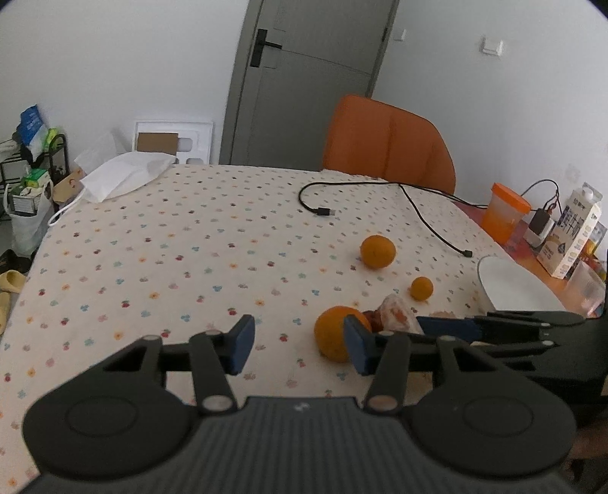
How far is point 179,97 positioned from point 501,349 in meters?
1.68

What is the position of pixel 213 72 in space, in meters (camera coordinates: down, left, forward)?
(-0.991, 0.477, 1.261)

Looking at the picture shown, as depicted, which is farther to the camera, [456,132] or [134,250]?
[456,132]

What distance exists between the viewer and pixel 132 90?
3.792 ft

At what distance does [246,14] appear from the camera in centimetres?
108.1

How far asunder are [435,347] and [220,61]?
1645mm

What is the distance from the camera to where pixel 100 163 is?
1127 mm

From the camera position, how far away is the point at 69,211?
0.841 ft

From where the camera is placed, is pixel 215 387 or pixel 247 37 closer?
pixel 215 387

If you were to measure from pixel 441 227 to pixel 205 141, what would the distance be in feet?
4.68

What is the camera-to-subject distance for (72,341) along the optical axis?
148 millimetres

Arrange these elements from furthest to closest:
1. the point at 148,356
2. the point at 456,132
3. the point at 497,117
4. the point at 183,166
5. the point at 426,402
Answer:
the point at 456,132, the point at 497,117, the point at 183,166, the point at 148,356, the point at 426,402

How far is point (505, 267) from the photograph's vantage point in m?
0.33

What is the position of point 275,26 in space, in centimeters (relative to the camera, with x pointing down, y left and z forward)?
(-123.9, 13.8, 117.3)

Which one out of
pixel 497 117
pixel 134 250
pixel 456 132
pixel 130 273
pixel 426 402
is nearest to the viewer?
pixel 426 402

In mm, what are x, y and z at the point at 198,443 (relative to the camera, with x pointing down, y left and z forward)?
(38, 20, 44)

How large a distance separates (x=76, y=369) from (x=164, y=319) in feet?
0.27

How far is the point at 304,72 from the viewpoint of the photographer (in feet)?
4.59

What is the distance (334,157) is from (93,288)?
0.59 metres

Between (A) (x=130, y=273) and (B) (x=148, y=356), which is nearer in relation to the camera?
(B) (x=148, y=356)

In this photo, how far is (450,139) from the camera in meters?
1.08

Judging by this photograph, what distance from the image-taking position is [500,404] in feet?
0.16

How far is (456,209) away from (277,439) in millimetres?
645
